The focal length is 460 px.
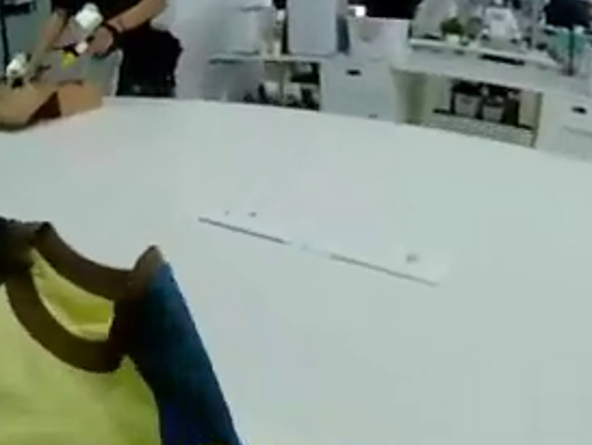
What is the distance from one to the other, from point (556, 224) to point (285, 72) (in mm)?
2786

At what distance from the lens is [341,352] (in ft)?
1.12

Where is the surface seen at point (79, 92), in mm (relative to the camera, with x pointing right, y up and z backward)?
(-609, 379, -1171)

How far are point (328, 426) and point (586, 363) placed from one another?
228mm

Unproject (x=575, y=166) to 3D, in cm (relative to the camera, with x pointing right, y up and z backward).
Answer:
(55.7, 11.2, -78.7)

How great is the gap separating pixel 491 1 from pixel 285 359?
5.84m

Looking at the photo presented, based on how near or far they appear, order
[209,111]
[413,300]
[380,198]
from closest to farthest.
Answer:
[413,300] → [380,198] → [209,111]

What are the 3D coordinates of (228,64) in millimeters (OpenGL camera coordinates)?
(-418, 1036, -2856)

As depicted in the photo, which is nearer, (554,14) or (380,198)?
(380,198)

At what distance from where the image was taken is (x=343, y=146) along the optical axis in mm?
833

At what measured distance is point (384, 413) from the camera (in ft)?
0.94

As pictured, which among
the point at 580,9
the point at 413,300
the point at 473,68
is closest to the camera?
the point at 413,300

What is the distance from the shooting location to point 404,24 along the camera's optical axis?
232.6 cm

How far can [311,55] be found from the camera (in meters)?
2.46

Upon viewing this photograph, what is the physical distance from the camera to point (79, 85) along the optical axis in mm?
1174

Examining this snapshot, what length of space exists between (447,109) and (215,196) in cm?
426.8

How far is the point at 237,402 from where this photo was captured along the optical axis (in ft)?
0.96

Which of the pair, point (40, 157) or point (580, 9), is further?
point (580, 9)

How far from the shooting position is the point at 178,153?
0.80 meters

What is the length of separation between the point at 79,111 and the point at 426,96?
2.44 metres

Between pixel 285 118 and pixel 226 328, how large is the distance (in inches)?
29.13

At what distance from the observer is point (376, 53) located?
2315 mm

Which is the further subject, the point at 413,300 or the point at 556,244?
the point at 556,244
